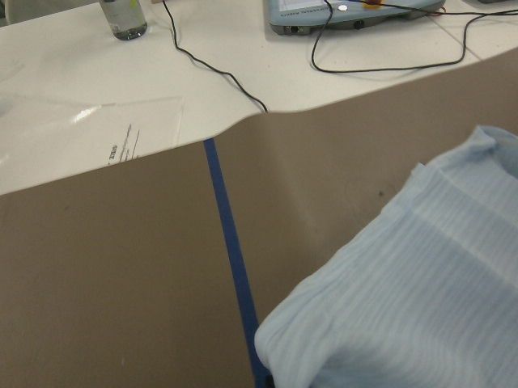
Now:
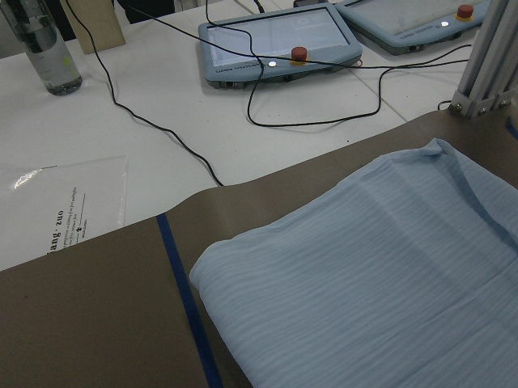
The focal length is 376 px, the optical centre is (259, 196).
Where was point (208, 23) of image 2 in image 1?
out of view
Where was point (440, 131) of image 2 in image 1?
out of view
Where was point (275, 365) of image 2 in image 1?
out of view
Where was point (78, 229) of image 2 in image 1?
hidden
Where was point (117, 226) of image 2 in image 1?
hidden
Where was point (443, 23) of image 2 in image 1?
out of view
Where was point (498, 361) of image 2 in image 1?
out of view
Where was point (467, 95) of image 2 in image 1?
out of view
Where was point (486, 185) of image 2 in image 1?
out of view
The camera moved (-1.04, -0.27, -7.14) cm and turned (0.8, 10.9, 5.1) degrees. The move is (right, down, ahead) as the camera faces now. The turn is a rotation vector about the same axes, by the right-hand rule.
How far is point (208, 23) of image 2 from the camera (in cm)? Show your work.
Same point in image 1: out of view, so can't triangulate
Depth by eye ≈ 80.2 cm
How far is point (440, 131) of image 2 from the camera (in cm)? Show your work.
Same point in image 1: out of view, so can't triangulate
Depth by eye ≈ 43.5 cm
